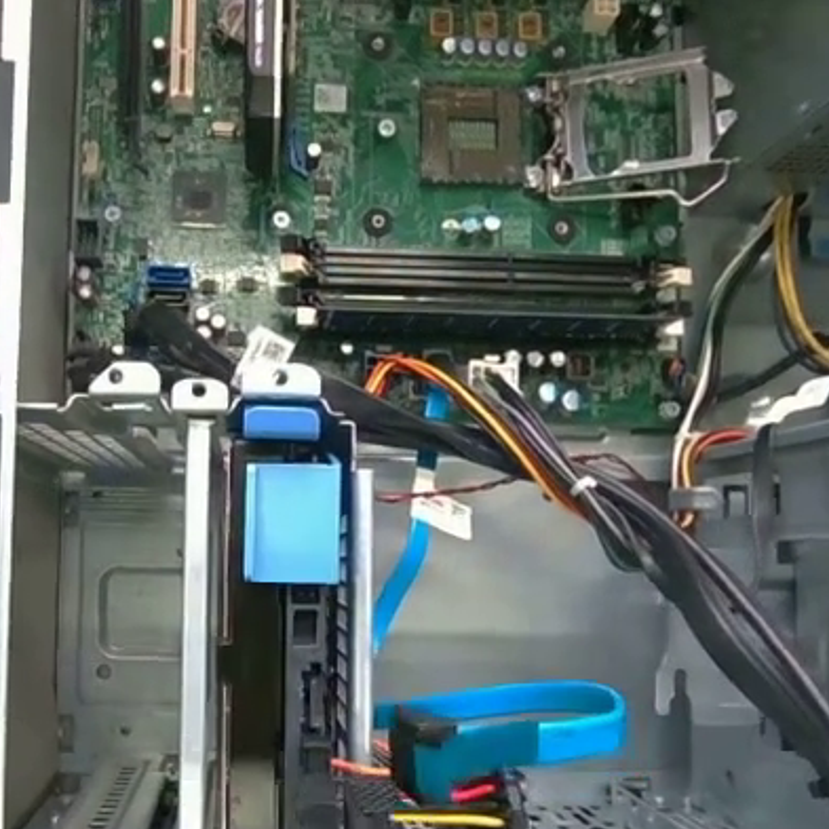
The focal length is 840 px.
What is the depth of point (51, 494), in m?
0.313
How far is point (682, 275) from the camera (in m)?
0.321
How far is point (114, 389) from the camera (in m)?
0.183
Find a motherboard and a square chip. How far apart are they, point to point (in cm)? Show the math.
Motherboard: at (315, 152), depth ≈ 32.4 cm
Square chip: at (469, 123), depth ≈ 33.9 cm
Difference in the image plane ≈ 6.6 cm
Depth difference = 33.9 - 32.4 = 1.5 cm
Total distance = √(difference in the image plane² + depth difference²) = √(6.6² + 1.5²) = 6.8 cm
